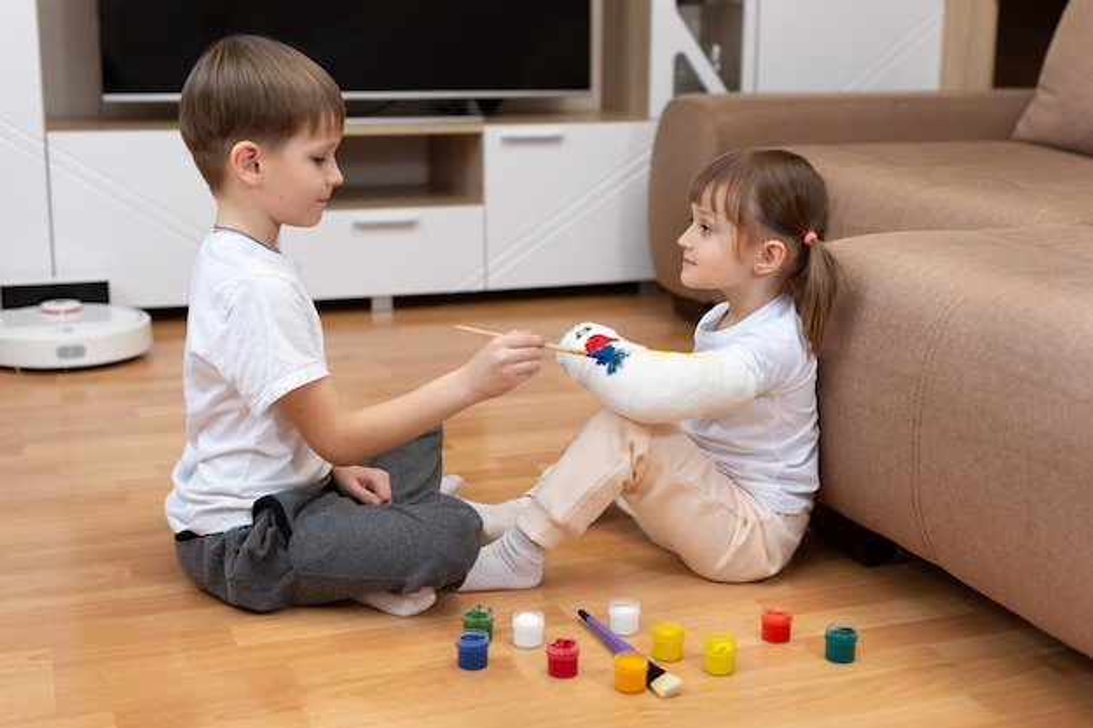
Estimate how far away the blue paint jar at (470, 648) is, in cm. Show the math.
Endpoints: (472, 630), (472, 671)
Physical span ≈ 4.7 cm
Span in pixels = 671 - 630 = 41 px
Focal length ≈ 2410 px
Distance from the camera = focal length * physical span / span in pixels = 2410 * 4.7 / 41 = 276.3 cm
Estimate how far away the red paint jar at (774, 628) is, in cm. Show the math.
Endpoints: (776, 608), (776, 643)
Physical span ≈ 4.3 cm
Span in pixels = 643 - 608 = 35 px
Distance from the camera = focal length * physical span / span in pixels = 2410 * 4.3 / 35 = 296.1 cm
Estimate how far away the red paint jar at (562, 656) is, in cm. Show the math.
Endpoints: (562, 637), (562, 679)
Physical span ≈ 4.8 cm
Span in pixels = 679 - 637 = 42 px
Distance from the camera = focal length * physical span / span in pixels = 2410 * 4.8 / 42 = 275.4 cm
